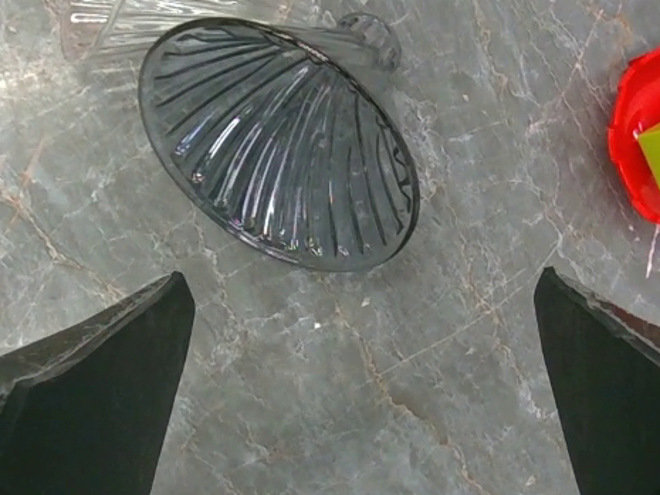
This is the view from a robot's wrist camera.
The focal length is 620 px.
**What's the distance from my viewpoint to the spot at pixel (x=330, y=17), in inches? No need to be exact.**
11 in

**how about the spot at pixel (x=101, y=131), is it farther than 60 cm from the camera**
no

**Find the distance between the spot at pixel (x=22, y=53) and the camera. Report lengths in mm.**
243 mm

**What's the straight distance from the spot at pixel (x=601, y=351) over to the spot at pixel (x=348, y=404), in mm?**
182 mm

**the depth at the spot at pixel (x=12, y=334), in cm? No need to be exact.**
24 cm

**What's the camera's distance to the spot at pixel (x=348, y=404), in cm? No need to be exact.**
28 cm

